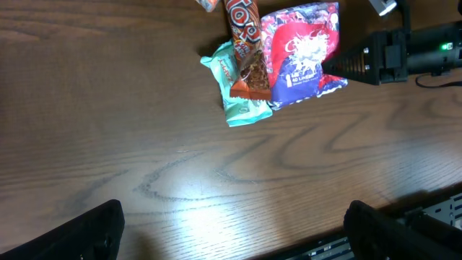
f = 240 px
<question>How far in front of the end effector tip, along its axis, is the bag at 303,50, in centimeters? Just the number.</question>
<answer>25.3</answer>
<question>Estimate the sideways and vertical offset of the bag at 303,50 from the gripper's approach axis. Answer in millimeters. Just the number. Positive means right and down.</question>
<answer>[94, -31]</answer>
